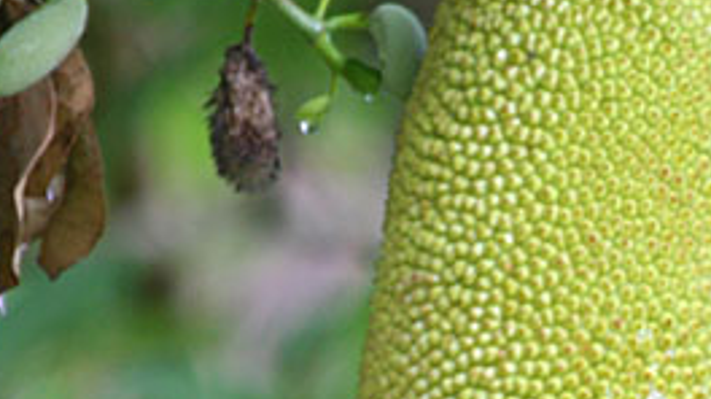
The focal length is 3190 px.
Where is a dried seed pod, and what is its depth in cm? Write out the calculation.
Position in the image: (243, 122)
Endpoints: (238, 44), (249, 190)
Span in the image = √((249 - 238)² + (190 - 44)²) = 146 px
True span ≈ 5.3 cm
Distance = focal length · true span / span in the image = 3190 · 5.3 / 146 = 115.8 cm
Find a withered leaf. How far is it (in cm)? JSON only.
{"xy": [12, 165], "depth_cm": 113.5}
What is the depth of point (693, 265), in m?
1.108
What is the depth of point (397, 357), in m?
1.129
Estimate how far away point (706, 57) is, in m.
1.121
